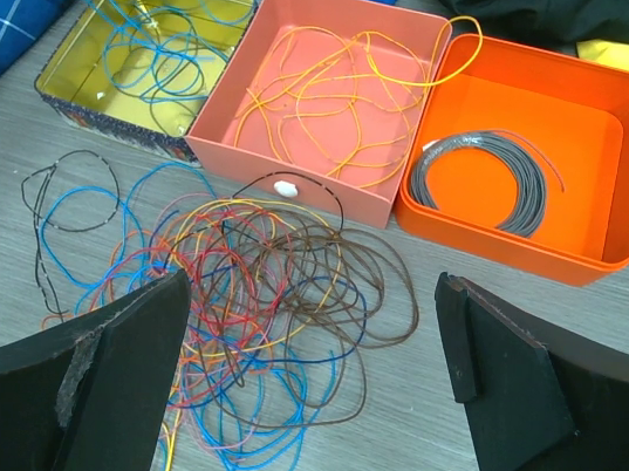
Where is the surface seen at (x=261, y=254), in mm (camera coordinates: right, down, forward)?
(-46, 17, 406)

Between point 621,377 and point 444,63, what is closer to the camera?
point 621,377

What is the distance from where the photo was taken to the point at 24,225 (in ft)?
1.453

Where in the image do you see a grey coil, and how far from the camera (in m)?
(472,181), 0.423 m

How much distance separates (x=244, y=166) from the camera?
39.9cm

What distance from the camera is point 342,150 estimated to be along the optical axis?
1.458ft

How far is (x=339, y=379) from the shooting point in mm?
375

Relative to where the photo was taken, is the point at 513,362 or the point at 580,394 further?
the point at 513,362

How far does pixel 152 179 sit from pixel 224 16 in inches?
7.47

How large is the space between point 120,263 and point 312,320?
18.4cm

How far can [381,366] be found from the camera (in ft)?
1.235

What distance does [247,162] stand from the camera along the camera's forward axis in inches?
15.32

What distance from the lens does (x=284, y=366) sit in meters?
0.381

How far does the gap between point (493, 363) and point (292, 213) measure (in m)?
0.324

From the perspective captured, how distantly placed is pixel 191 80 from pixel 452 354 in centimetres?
43.3

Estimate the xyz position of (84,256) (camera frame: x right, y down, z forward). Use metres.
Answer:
(-0.213, 0.019, 0.428)

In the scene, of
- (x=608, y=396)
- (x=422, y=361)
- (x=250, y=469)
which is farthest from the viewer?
(x=422, y=361)

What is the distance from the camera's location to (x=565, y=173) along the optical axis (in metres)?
0.419
